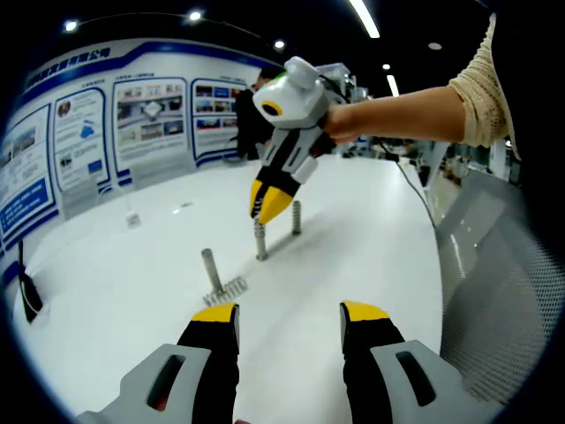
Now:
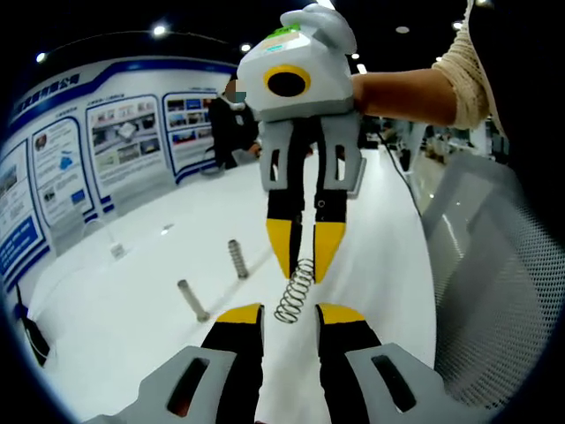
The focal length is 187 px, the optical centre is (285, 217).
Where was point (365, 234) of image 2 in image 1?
[382, 236]
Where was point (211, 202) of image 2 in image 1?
[232, 188]
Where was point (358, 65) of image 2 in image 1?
[388, 76]
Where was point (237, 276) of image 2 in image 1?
[256, 258]
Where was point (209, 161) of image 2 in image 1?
[231, 150]
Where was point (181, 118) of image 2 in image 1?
[208, 105]
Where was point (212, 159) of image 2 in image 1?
[234, 149]
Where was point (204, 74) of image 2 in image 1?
[235, 65]
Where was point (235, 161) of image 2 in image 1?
[257, 153]
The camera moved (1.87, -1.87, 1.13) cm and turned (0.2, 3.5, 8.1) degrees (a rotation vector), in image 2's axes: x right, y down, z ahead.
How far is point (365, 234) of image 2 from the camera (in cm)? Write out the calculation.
In image 1: (382, 236)
Lens distortion: too large to triangulate
Depth by eye ≈ 30.4 cm
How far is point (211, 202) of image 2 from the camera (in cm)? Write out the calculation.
In image 1: (232, 188)
Lens distortion: small
Corrected for the turn = (232, 188) rotated by (-0.2, -3.5, -8.1) degrees = (216, 197)
Parallax in x = 216 - 211 = 5 px, too small to triangulate
Depth by eye ≈ 61.0 cm
